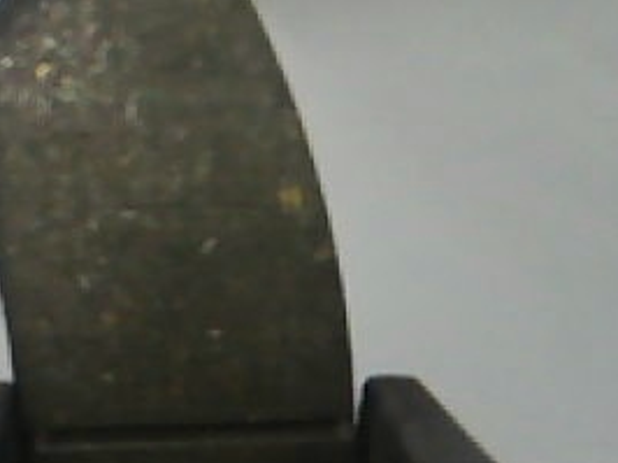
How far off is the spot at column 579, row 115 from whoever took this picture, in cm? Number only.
209.3
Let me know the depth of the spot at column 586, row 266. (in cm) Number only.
175.3
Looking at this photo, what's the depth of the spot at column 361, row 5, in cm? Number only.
235.2
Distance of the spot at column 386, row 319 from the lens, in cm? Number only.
161.0
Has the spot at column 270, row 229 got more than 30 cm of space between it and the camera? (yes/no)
No
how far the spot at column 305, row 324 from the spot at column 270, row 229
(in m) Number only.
0.010
